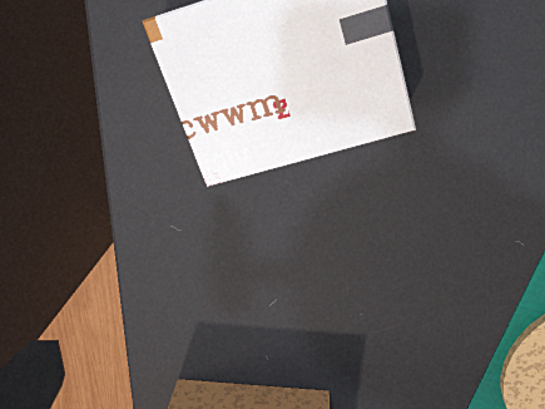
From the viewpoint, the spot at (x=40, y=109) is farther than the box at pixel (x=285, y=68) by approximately 52 cm.
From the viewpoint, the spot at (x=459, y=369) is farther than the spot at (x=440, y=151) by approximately 5 cm.
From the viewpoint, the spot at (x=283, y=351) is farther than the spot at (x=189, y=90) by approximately 8 cm.
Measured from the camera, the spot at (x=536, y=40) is 18 cm away.
